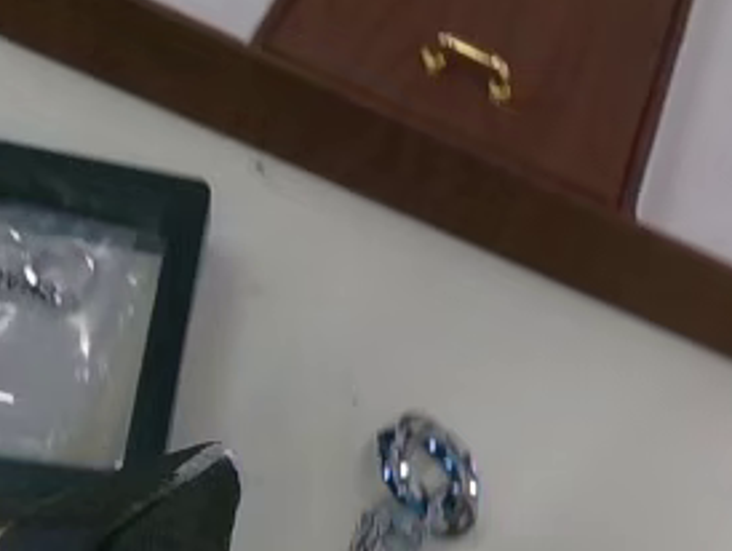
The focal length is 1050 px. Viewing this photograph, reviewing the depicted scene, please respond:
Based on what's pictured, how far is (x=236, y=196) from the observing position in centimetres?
23.0

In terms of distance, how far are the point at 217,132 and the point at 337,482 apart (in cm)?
8.4

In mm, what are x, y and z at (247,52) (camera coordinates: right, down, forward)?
(-23, -43, 218)

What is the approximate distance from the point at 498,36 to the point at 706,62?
0.09 m

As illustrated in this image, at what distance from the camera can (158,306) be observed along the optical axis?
0.642 ft

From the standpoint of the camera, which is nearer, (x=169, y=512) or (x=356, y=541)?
(x=169, y=512)

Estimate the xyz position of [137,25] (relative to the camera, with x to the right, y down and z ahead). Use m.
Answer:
(-0.045, -0.049, 0.224)

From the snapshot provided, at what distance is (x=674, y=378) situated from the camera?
230 mm

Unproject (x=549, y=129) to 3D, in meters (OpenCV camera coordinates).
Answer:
(0.038, -0.030, 0.221)

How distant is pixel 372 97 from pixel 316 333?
48 mm

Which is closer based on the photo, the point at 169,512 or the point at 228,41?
the point at 169,512

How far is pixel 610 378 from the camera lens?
0.742 feet

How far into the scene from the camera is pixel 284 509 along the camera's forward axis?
19.4 centimetres

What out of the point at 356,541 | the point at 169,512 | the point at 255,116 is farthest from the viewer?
the point at 255,116

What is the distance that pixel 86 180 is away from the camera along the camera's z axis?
0.21 m

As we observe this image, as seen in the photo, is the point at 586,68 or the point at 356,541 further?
the point at 586,68

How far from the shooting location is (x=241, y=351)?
210 millimetres

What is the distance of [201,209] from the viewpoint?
0.20 metres

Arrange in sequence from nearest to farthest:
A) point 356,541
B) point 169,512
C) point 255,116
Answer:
point 169,512 < point 356,541 < point 255,116

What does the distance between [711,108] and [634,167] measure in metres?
0.07

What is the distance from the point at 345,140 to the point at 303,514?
79 millimetres

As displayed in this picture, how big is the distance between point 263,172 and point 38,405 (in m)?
0.07

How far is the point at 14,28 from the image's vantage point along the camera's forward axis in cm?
23.7
